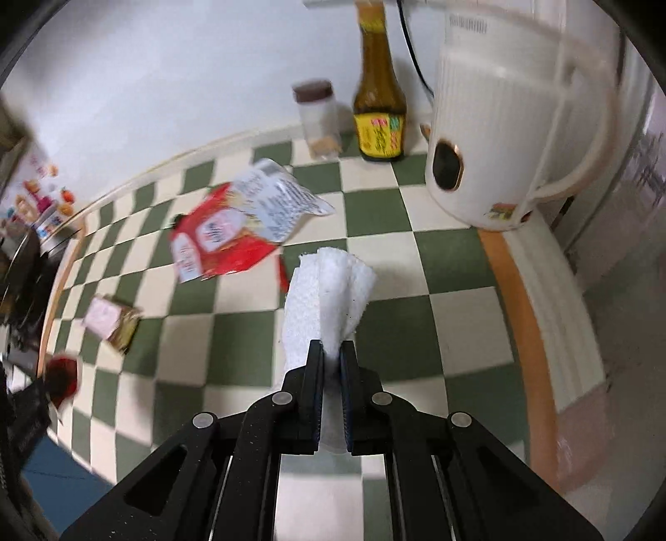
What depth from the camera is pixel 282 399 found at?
7.3 cm

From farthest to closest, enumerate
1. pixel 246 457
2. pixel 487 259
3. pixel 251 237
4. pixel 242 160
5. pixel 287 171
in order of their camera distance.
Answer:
pixel 242 160 → pixel 287 171 → pixel 251 237 → pixel 487 259 → pixel 246 457

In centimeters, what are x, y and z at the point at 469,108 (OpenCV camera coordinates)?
(11.6, -14.6, 15.6)

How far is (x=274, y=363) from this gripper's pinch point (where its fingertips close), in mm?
107

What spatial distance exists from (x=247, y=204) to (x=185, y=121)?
21.9cm

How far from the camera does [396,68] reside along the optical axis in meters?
0.28

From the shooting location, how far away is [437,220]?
269mm

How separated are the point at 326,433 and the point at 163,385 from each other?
211 millimetres

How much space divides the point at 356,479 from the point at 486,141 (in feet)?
0.96

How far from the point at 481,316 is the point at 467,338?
0.03 meters

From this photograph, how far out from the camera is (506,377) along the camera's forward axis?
0.579 feet

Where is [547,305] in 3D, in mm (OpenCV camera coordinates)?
(225, 23, 197)

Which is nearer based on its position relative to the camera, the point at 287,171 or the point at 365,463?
the point at 365,463

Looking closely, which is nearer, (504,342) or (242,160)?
(504,342)

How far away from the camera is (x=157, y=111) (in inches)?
11.22

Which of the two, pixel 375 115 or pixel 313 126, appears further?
pixel 313 126

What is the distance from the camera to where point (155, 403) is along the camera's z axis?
0.21 metres

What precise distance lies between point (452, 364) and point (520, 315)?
9.0 cm

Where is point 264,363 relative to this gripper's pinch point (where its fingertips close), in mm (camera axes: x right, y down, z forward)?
(-60, 35, 88)

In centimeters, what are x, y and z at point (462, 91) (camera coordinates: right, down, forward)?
(11.0, -16.1, 15.0)

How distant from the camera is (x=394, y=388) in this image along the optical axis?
192 millimetres

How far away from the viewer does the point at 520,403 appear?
0.16 metres

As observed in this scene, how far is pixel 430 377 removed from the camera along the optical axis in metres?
0.19

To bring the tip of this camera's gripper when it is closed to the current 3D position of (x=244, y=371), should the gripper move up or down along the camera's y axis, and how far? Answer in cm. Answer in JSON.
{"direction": "down", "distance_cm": 4.4}

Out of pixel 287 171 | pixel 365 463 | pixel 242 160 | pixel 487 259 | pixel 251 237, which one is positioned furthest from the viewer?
pixel 242 160

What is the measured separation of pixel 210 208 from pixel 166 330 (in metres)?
0.17

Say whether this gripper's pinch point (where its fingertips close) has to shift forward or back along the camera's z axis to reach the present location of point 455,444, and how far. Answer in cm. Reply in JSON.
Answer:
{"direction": "back", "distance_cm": 7.7}
